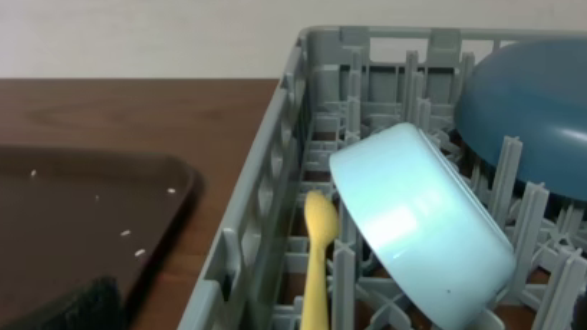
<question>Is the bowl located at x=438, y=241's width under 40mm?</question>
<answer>No.</answer>
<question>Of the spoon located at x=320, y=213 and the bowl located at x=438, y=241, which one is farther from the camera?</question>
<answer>The spoon.</answer>
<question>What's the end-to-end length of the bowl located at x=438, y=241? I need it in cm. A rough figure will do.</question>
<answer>About 10cm.</answer>
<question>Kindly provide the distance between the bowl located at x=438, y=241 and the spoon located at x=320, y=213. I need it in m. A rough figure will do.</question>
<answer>About 0.13m.</answer>
